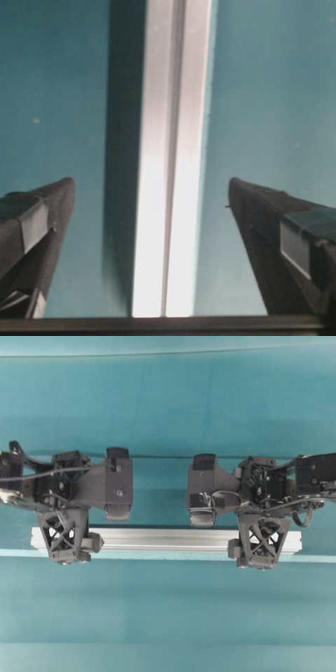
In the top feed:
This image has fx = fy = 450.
How far is the spot at pixel (x=113, y=306) from me, looking through this camera, in mm? Roughly is fine.
297
What distance separates the rail at (x=170, y=176) from the camera, in mm? Roughly is fine.
263
Q: distance between the rail at (x=170, y=176) and the spot at pixel (x=313, y=51), in mm? Roughly is fine.
113
